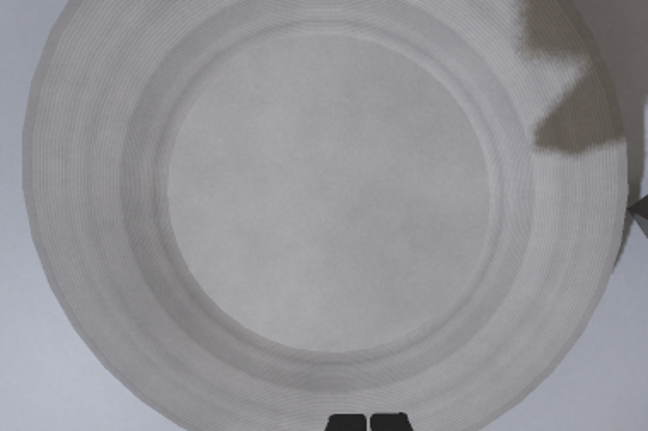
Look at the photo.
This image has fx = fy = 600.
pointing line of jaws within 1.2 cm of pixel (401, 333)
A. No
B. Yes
A.
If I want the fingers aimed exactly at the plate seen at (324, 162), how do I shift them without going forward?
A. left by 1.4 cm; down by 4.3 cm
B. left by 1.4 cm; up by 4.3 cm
B.
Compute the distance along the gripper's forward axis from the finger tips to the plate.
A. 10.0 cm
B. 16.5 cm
A.
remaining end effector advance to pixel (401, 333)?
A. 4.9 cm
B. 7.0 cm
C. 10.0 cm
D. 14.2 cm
C.
